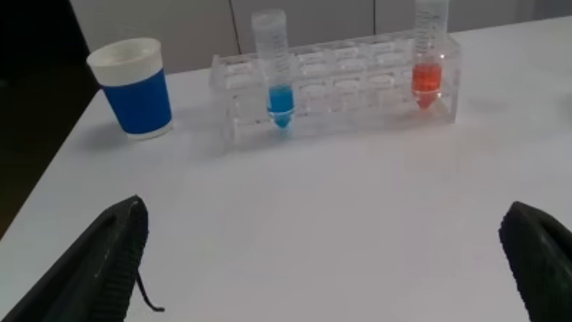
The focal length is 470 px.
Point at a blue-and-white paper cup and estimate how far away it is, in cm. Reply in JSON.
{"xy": [127, 66], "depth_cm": 46.6}
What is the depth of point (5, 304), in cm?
35.4
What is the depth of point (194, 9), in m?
1.23
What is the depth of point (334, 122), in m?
0.47
